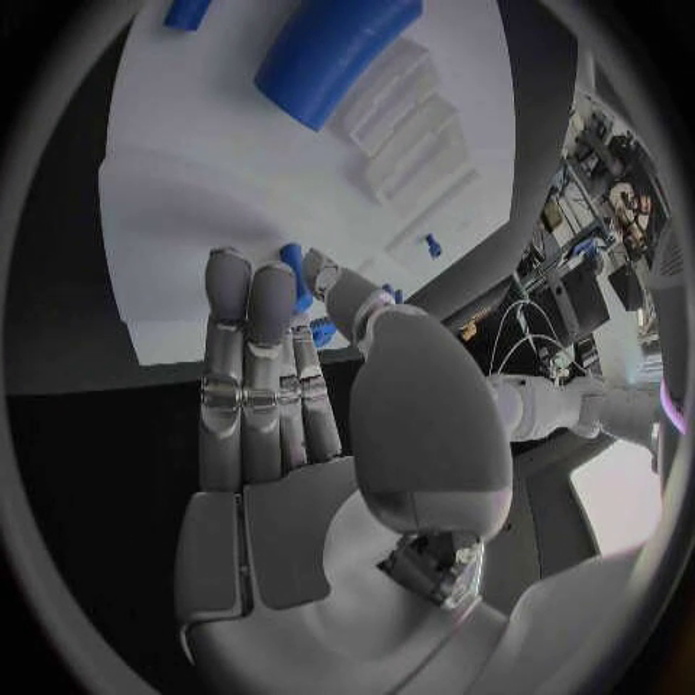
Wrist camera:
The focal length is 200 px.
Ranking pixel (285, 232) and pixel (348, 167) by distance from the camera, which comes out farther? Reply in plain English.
Pixel (285, 232), it's more distant.
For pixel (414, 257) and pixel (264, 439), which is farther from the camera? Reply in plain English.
Pixel (414, 257) is more distant.
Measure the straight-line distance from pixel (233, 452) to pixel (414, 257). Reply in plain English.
Somewhere around 237 mm.
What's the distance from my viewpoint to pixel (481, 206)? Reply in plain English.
172 mm from the camera.
